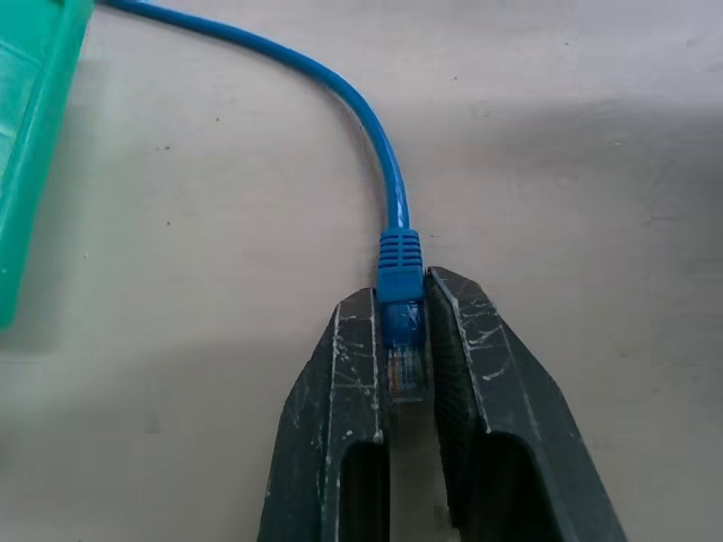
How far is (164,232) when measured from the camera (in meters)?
0.121

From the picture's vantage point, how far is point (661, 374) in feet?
0.306

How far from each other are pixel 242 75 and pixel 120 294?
0.296 ft

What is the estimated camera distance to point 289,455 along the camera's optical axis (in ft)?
0.197

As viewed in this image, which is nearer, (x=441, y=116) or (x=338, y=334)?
(x=338, y=334)

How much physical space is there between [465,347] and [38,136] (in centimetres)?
12.3

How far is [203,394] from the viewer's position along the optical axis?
9.6 cm

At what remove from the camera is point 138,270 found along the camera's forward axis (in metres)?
0.114

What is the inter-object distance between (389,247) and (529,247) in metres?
0.037

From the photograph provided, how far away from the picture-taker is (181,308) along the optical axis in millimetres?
108

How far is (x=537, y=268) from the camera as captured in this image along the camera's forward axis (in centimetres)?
10.8

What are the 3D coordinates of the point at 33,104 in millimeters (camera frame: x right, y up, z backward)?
(-89, 46, -119)

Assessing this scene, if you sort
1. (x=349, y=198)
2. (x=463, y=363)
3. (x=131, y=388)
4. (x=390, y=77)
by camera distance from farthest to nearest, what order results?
(x=390, y=77) > (x=349, y=198) > (x=131, y=388) > (x=463, y=363)

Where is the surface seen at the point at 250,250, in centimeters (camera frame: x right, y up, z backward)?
(-2.9, 0.6, -11.6)

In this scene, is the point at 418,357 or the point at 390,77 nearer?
the point at 418,357

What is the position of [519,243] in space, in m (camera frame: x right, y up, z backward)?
(0.040, 0.007, -0.112)

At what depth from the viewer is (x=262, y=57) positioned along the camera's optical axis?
0.531 ft

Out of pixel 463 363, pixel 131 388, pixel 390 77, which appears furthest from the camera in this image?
pixel 390 77

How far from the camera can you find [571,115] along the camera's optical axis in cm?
13.7

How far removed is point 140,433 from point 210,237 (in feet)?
0.166

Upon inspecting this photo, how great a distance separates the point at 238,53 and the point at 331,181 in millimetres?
77

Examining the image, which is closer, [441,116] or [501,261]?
[501,261]
